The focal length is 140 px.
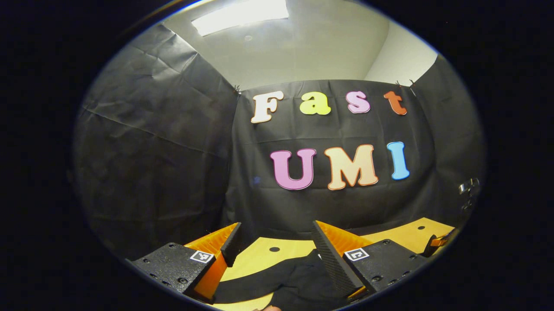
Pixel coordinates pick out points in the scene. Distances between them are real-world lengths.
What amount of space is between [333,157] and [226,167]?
74.7 cm

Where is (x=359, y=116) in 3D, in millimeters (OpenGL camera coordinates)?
(573, 318, -791)

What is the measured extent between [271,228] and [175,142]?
2.771 feet

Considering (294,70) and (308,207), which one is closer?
(308,207)

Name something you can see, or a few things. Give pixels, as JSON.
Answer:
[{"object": "garment", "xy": [303, 278]}]

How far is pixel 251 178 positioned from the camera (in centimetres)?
99.1

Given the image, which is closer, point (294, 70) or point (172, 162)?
point (172, 162)

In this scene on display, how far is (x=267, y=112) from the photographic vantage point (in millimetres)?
1046

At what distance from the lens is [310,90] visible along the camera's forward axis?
3.144ft

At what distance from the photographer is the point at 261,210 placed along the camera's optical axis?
90.1 cm

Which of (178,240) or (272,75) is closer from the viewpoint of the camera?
(178,240)

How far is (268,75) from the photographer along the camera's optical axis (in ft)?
6.751

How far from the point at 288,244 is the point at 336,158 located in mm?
635

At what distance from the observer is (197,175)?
638mm

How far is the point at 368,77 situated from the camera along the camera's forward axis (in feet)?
4.953

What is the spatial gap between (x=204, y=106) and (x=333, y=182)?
95.2cm

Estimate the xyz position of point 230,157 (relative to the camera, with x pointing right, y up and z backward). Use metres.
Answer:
(-0.369, 0.000, -1.033)

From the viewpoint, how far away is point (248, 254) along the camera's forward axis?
1.527ft
